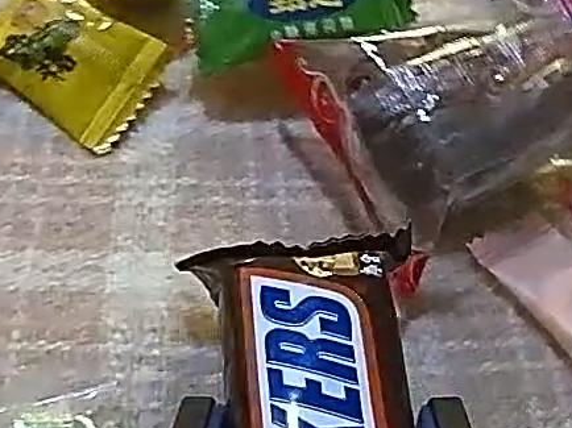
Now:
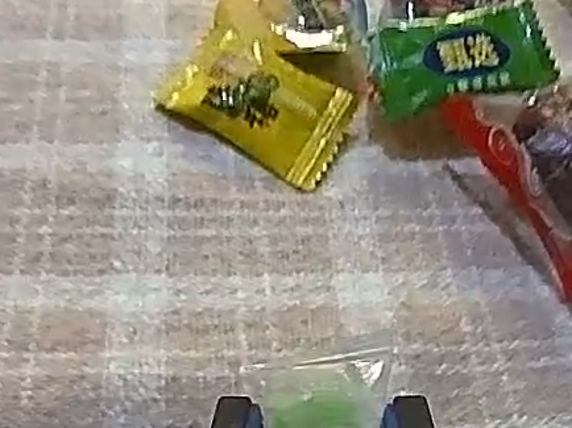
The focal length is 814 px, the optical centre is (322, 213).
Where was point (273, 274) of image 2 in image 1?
[38, 250]
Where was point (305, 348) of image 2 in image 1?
[48, 341]
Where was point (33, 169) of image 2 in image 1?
out of view
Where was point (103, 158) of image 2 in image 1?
out of view
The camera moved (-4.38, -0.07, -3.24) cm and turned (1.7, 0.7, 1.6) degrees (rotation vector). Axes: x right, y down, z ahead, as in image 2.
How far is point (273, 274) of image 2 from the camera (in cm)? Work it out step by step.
Match in image 1: (38, 250)
Lens distortion: too large to triangulate
Depth by eye ≈ 17.6 cm
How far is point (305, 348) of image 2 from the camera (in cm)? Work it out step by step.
Match in image 1: (48, 341)
Lens distortion: too large to triangulate
Depth by eye ≈ 16.4 cm
